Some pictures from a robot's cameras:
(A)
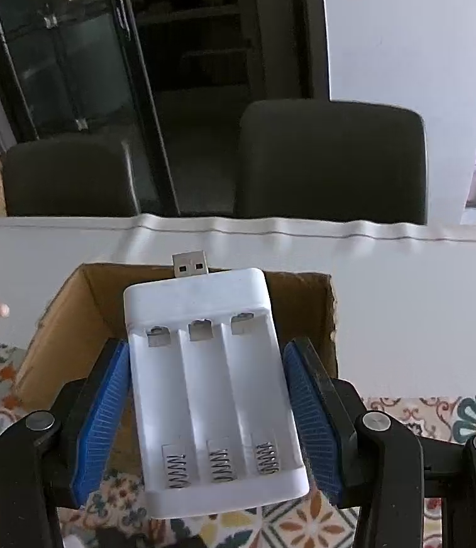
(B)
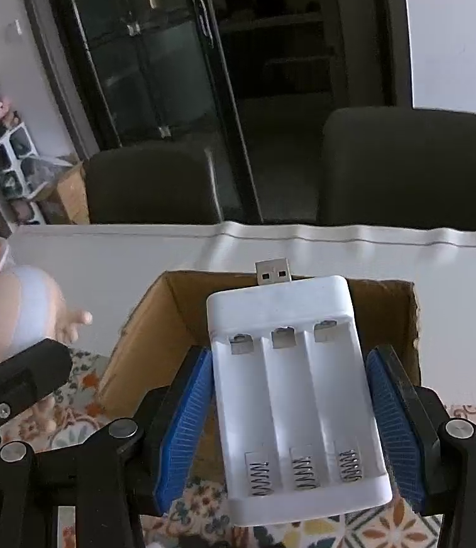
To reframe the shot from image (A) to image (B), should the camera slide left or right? Left.
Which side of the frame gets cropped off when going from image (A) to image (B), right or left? Right.
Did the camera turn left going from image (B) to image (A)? No.
